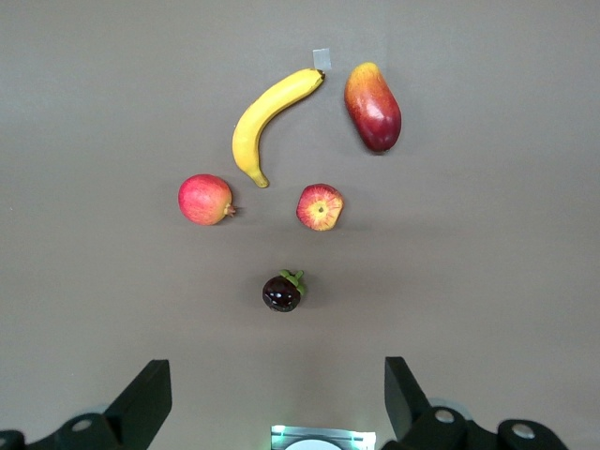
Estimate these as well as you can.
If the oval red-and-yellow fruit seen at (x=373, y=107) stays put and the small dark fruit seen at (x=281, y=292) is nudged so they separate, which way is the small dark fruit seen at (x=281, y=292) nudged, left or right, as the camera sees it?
left
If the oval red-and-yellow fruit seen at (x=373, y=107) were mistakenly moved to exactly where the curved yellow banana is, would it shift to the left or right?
left
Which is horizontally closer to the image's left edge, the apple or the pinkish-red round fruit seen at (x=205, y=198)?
the pinkish-red round fruit
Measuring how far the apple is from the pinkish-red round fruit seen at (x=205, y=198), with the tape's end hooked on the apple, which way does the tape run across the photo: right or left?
left
